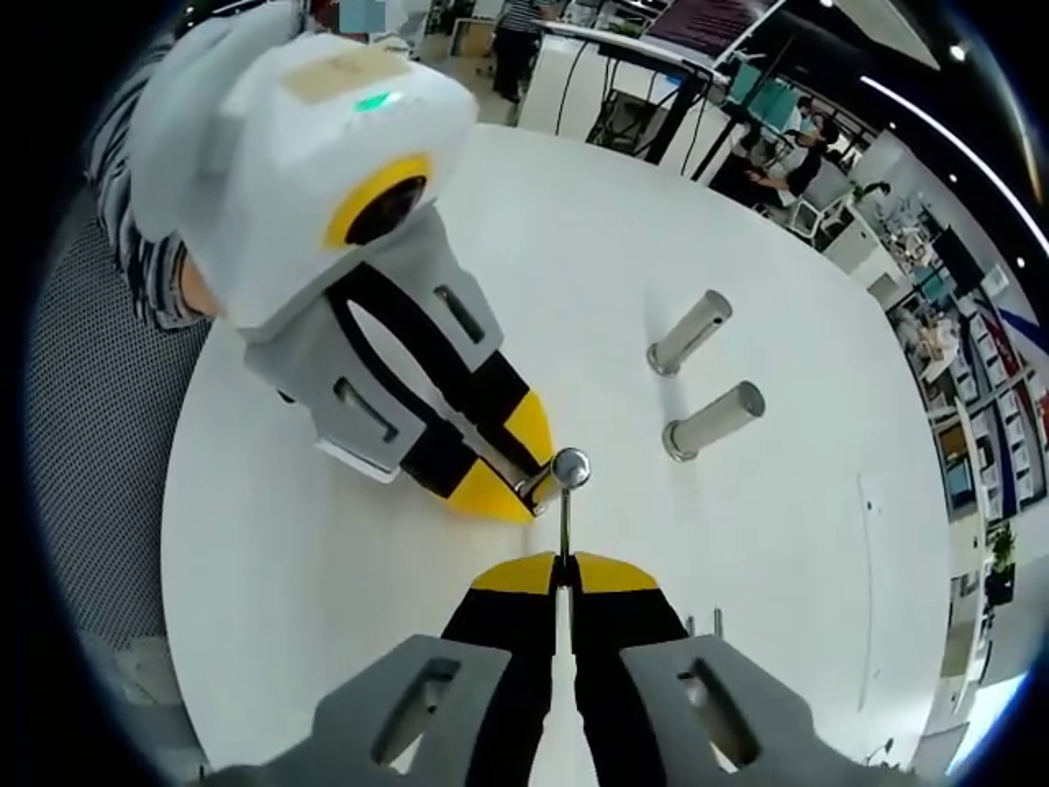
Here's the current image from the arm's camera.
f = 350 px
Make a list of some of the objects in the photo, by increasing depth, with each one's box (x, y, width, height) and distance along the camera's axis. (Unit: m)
silver metal cylinder: [516, 448, 74, 64]; 0.106 m
silver metal cylinder: [662, 380, 103, 82]; 0.144 m
silver metal cylinder: [646, 290, 87, 87]; 0.168 m

